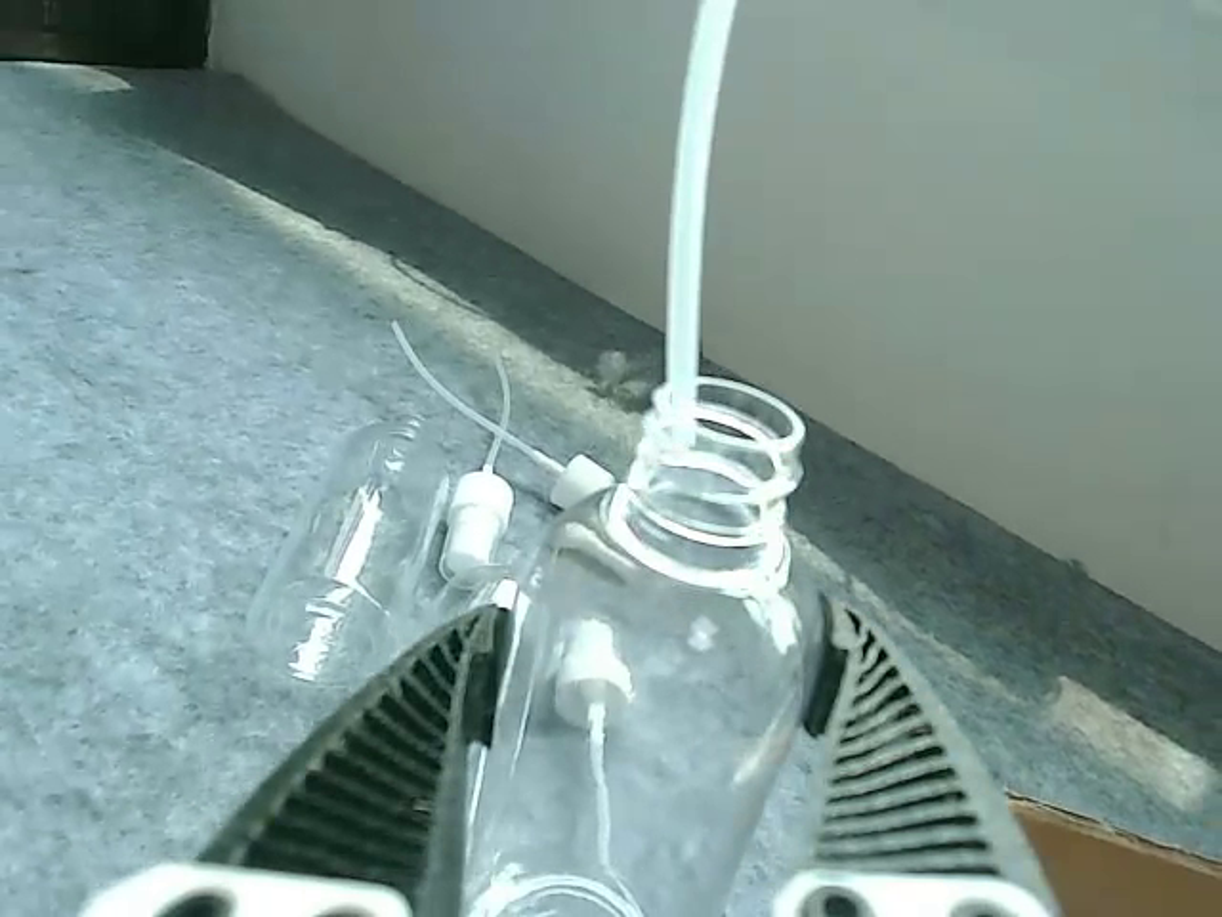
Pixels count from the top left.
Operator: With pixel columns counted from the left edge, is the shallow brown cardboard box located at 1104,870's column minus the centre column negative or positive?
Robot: positive
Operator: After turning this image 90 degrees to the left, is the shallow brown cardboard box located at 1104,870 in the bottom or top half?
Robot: top
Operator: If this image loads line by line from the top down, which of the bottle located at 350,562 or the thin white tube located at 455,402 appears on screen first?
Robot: the thin white tube
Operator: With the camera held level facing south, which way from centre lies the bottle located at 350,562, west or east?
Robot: east
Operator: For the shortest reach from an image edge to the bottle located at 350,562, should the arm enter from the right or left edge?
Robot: left
